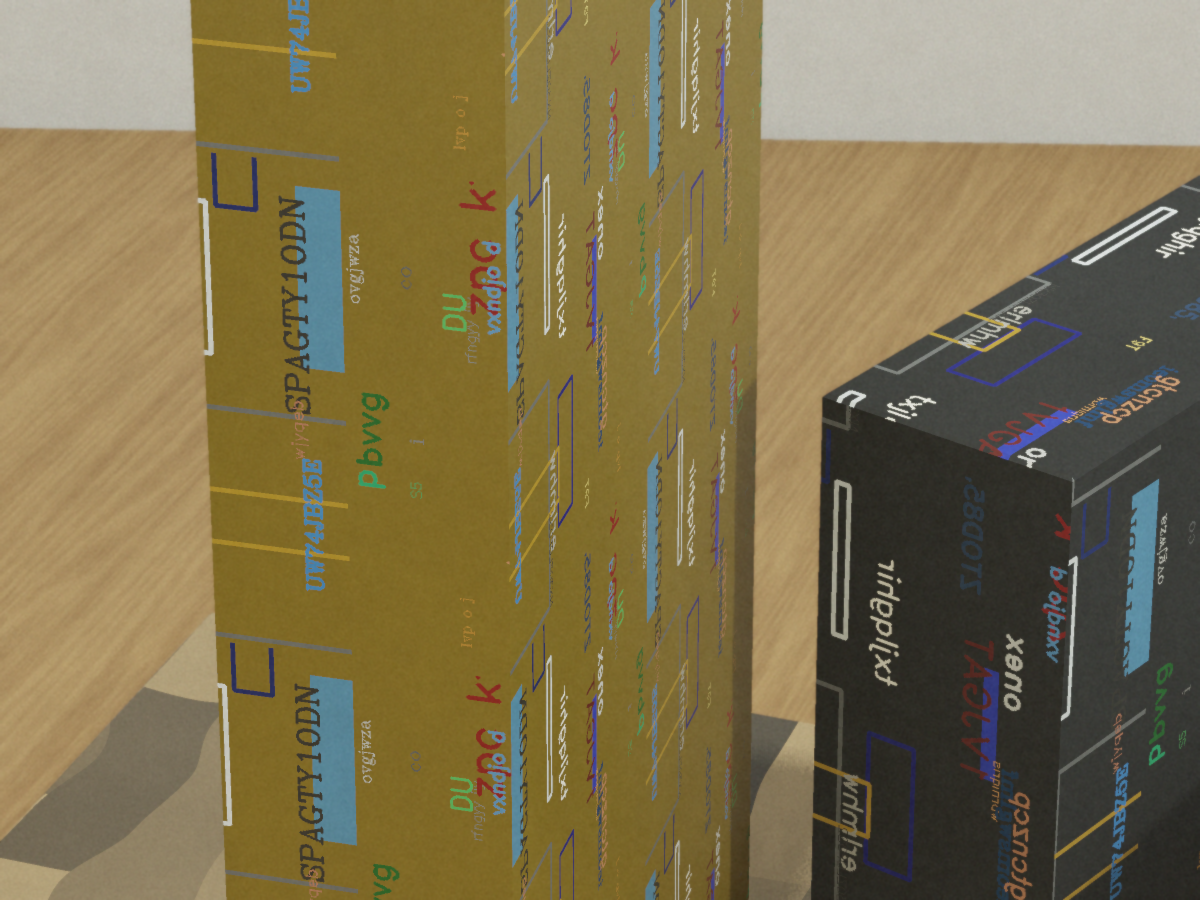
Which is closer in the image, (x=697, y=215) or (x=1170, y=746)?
(x=697, y=215)

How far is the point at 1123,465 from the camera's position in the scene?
1003 mm

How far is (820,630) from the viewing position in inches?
41.20

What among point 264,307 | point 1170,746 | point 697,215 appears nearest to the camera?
point 264,307

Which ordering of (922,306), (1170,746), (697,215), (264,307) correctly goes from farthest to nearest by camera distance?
(922,306), (1170,746), (697,215), (264,307)

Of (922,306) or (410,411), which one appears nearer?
(410,411)

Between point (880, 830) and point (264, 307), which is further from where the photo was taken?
point (880, 830)

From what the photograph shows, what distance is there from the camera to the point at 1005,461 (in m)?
0.997

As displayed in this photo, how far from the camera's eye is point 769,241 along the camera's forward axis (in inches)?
131.90

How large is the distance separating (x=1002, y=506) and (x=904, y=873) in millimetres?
98

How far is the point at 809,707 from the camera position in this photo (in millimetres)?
2784

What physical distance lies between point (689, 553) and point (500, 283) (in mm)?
177

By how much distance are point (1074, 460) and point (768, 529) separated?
1982 mm

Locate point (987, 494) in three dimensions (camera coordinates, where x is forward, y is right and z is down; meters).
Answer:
(1.003, 0.079, 0.009)

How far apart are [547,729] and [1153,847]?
198 millimetres

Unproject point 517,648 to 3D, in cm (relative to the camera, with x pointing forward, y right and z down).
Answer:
(88.7, -1.5, 3.6)

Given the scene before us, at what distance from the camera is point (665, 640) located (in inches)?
39.52

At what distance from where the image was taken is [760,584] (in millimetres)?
2914

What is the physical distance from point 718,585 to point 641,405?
0.098 m

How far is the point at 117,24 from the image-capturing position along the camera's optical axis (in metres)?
3.486

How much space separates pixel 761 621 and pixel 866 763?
1.822m

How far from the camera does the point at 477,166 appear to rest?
2.760 ft

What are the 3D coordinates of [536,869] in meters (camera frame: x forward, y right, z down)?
(0.921, -0.012, 0.078)
